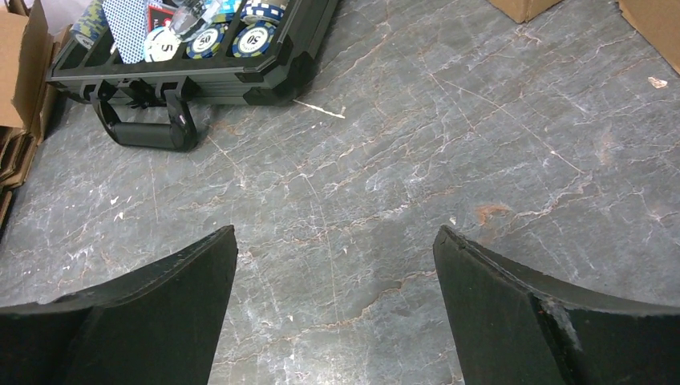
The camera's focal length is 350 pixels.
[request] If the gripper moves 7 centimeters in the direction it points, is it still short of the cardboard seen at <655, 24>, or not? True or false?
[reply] True.
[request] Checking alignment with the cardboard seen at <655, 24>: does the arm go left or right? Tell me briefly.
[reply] Easy: right.
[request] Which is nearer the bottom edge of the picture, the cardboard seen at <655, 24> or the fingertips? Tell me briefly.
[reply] The fingertips are nearer the bottom of the picture than the cardboard seen at <655, 24>.
